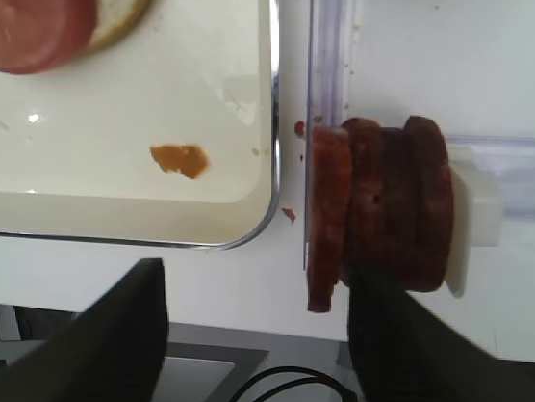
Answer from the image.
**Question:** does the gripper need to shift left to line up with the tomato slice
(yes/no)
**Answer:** Yes.

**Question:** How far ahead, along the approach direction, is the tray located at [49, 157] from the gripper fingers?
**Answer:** Estimated 0.10 meters.

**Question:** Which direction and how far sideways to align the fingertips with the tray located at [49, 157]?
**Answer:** Close to 0.10 meters to the left.

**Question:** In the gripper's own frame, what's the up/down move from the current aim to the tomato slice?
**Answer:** Moving 0.06 meters up aligns it.

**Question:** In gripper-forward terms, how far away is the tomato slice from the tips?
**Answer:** The tomato slice: 0.08 meters.

